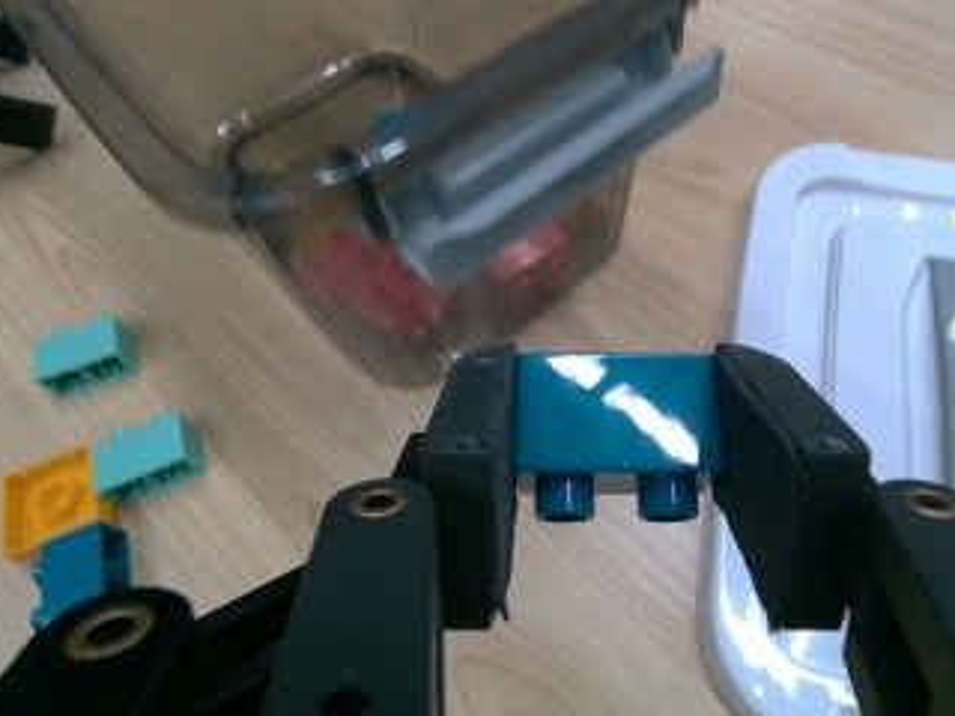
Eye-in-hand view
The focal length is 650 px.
What's the grasp width for the small teal plastic brick near (x=88, y=353), in inches? 0.9 inches
